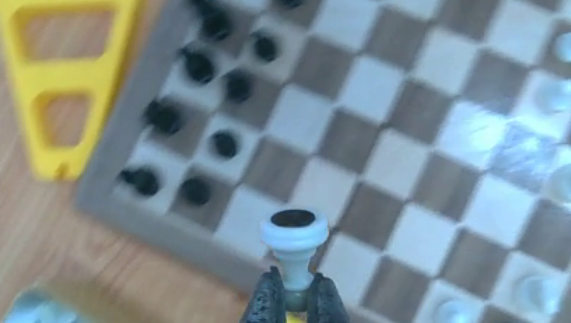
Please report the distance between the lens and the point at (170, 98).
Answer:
34.6cm
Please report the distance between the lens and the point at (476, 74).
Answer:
32.4cm
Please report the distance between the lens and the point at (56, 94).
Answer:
37.3cm
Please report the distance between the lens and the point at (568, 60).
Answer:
31.6cm
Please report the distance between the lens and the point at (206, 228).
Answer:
33.2cm
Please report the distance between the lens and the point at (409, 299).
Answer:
31.1cm
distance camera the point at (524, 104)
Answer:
31.9cm
